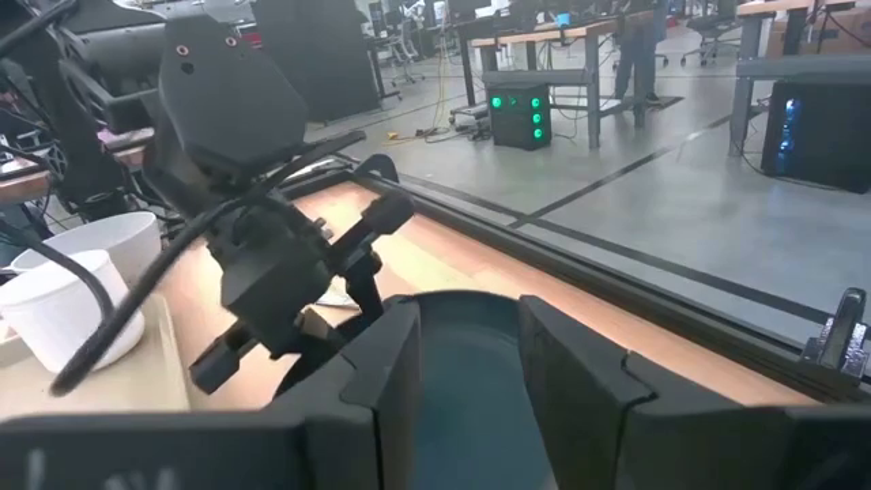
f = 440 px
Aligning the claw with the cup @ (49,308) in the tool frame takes 33.7 cm left and 12.5 cm down.
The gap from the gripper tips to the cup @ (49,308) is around 42.7 cm.
